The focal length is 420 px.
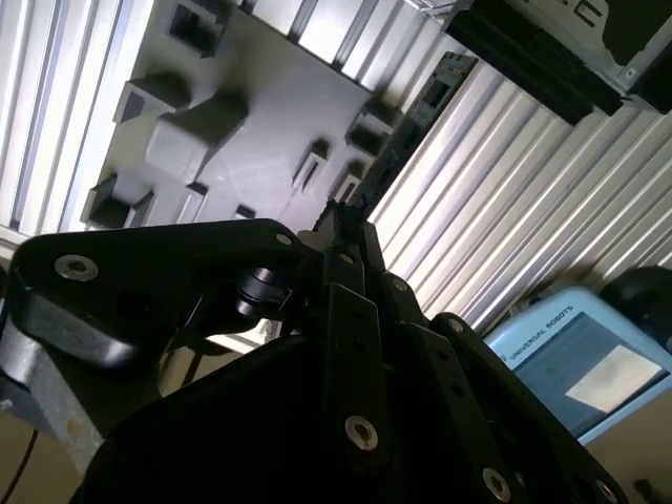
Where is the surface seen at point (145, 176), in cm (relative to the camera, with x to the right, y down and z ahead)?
(-16.4, -6.4, 35.7)

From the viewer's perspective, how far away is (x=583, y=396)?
1.495 ft

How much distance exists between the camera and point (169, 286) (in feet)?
0.251

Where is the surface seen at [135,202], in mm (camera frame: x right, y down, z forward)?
(-177, -44, 368)

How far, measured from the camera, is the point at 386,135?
329mm

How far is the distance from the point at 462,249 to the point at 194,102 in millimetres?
274

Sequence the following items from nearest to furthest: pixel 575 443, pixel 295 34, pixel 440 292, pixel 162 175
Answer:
1. pixel 575 443
2. pixel 295 34
3. pixel 162 175
4. pixel 440 292

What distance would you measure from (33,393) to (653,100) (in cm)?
23.8

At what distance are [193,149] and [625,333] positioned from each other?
0.435m

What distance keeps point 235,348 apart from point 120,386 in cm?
40.2

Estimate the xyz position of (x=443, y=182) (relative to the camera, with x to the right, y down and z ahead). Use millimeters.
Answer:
(97, -62, 372)

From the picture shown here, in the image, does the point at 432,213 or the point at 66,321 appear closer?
the point at 66,321

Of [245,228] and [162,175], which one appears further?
[162,175]

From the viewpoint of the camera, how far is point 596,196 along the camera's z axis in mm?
380

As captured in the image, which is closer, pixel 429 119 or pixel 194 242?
pixel 194 242

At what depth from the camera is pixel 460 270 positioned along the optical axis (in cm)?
41.5

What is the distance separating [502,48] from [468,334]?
14.8 centimetres

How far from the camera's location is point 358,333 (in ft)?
0.282

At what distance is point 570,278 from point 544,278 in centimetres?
2.8

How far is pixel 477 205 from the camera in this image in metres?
0.382

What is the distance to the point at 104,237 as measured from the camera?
79 mm

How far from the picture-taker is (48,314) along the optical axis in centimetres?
6.4

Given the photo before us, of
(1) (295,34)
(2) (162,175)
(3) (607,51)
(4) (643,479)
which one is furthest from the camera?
(4) (643,479)
